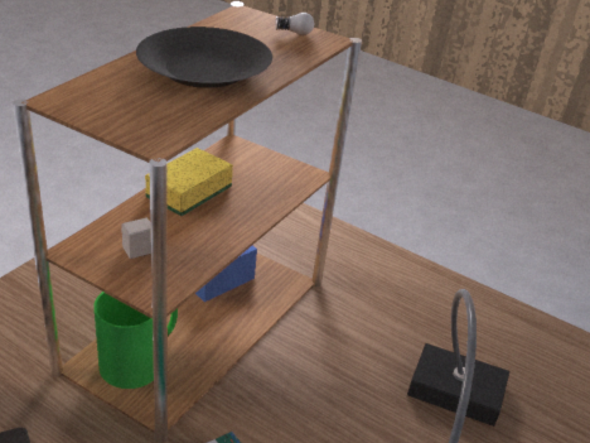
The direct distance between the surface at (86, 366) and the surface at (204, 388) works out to 0.17 m.
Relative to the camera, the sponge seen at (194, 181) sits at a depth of 1.00 m.
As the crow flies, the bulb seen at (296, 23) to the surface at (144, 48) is 0.21 m.
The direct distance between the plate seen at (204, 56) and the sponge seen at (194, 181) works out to 0.17 m.
